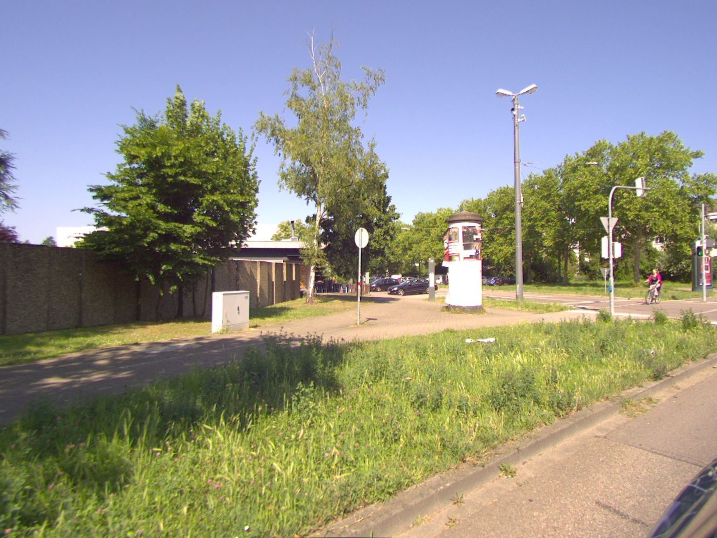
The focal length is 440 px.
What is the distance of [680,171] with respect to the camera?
46.8 metres

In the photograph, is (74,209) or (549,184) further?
(549,184)

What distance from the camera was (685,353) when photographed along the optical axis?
721 cm

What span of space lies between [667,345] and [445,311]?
11.7m

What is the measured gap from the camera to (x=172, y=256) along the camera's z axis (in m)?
12.9

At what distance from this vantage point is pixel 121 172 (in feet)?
43.5

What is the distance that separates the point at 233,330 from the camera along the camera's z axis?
11534mm

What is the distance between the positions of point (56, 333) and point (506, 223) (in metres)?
68.2

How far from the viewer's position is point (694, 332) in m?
9.11

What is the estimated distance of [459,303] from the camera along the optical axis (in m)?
19.4

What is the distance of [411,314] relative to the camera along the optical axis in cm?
1796

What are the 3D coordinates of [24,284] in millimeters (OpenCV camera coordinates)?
(-9155, 395, 11897)

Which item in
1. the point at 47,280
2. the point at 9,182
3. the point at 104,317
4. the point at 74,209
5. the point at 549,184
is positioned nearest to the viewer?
the point at 74,209

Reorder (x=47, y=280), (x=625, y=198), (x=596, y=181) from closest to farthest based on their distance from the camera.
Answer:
(x=47, y=280)
(x=625, y=198)
(x=596, y=181)

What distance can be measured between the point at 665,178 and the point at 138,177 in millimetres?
49585

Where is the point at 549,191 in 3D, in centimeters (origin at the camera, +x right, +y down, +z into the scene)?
(2553, -996, 6036)

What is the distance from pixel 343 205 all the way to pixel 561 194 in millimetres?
43442

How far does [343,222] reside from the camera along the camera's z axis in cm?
2436

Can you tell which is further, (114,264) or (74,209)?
(114,264)

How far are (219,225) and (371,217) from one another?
44.7ft

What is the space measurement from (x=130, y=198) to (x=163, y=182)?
43.1 inches

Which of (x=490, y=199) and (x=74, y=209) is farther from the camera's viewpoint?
(x=490, y=199)

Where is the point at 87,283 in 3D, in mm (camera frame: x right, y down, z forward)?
(-8355, 429, 13451)
